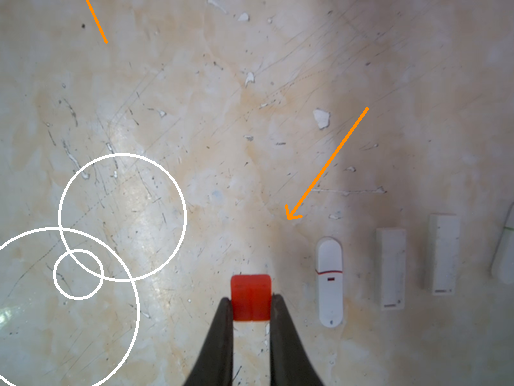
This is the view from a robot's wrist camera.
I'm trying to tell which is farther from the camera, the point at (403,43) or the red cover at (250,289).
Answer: point at (403,43)
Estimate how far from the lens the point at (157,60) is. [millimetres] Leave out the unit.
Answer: 135
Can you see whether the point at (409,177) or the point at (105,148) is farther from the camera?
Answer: point at (409,177)
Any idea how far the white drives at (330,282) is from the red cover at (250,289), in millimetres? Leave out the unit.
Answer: 88
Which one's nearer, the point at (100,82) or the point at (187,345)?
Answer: point at (100,82)
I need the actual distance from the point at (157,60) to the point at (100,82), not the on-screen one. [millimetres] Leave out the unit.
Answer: 39
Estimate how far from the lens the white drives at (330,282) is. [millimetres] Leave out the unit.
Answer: 158
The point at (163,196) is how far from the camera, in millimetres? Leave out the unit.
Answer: 145
